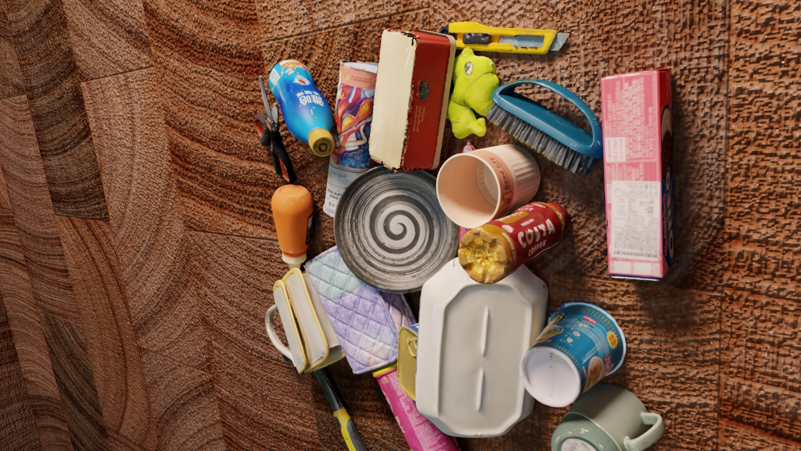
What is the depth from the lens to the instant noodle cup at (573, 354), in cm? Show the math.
Opposite edges: (524, 386), (614, 319)
Physical size across the view ≈ 12.9 cm
Apparent size = √((614 - 524)² + (386 - 319)²) = 112 px
Focal length ≈ 570 px
Distance from the camera = focal length · physical size / apparent size = 570 · 12.9 / 112 = 65.7 cm
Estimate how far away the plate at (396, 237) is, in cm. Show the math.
Opposite edges: (390, 169), (391, 292)
Physical size across the view ≈ 17.0 cm
Apparent size = √((391 - 390)² + (292 - 169)²) = 123 px
Distance from the camera = focal length · physical size / apparent size = 570 · 17.0 / 123 = 78.8 cm
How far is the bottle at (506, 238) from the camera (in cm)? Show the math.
Opposite edges: (463, 269), (562, 205)
Physical size across the view ≈ 12.6 cm
Apparent size = √((562 - 463)² + (269 - 205)²) = 118 px
Distance from the camera = focal length · physical size / apparent size = 570 · 12.6 / 118 = 60.9 cm
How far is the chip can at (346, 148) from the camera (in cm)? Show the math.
Opposite edges: (350, 61), (333, 217)
Physical size across the view ≈ 21.9 cm
Apparent size = √((350 - 333)² + (217 - 61)²) = 157 px
Distance from the camera = focal length · physical size / apparent size = 570 · 21.9 / 157 = 79.5 cm
